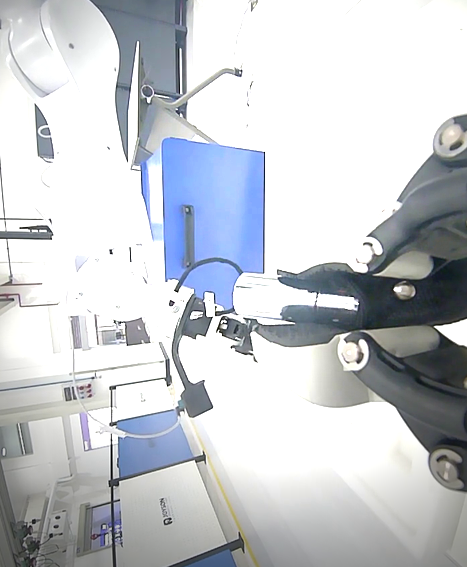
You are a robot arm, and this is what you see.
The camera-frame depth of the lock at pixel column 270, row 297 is 0.13 meters.
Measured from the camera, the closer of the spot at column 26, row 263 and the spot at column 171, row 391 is the spot at column 171, row 391.
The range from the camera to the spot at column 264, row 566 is 2.48 meters.
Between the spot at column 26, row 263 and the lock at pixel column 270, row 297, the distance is 8.37 meters.
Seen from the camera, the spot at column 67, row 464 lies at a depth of 6.38 meters.
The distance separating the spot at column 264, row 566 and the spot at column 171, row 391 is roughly 3.98 meters.
